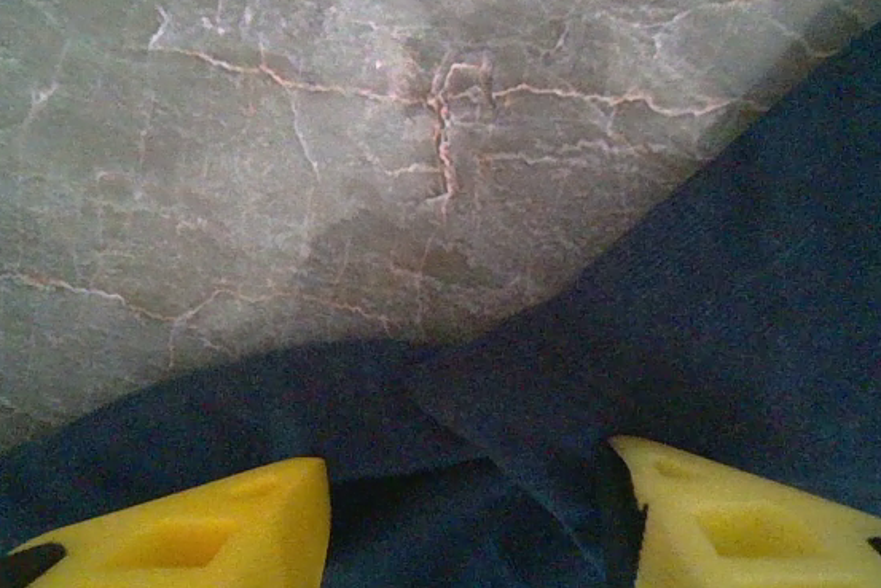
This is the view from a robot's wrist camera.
> how much the gripper must go left-right, up-down and front-back for touching the navy garment at [773, 329]? I need it in inches. Round it.
2 inches right; 1 inch up; 0 inches forward
